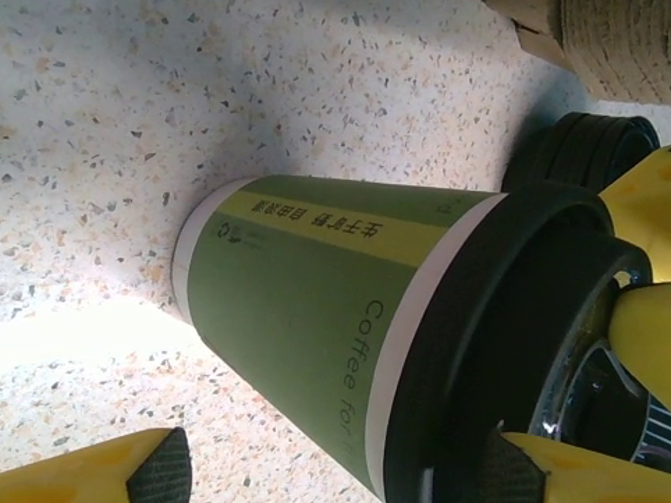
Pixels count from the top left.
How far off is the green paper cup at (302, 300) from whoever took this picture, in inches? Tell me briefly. Approximately 4.7 inches.
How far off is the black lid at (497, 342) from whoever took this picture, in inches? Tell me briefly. Approximately 3.8 inches.
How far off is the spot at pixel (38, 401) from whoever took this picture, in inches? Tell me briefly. Approximately 6.2 inches.
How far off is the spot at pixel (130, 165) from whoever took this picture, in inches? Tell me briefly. Approximately 6.2 inches.
